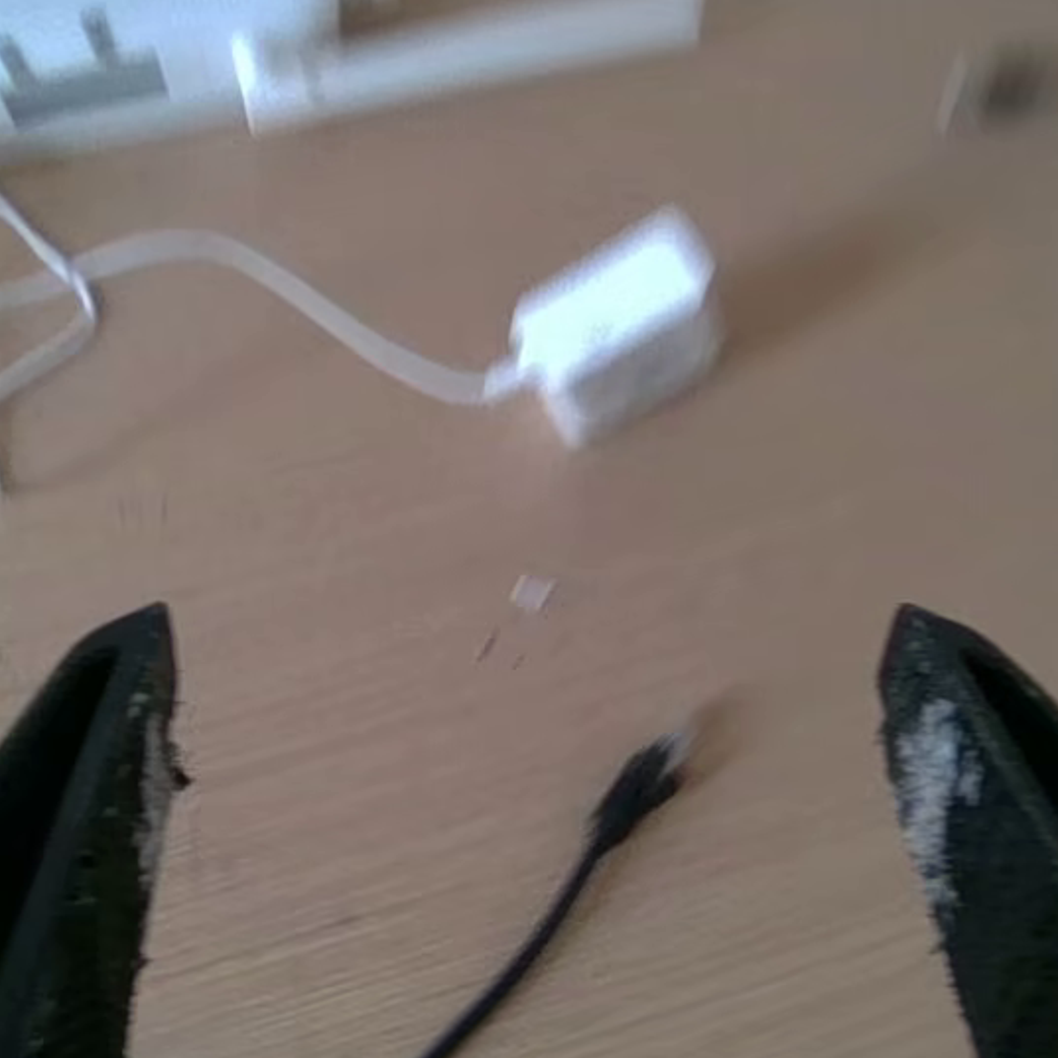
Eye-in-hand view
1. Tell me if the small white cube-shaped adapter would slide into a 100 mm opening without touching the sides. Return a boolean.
True
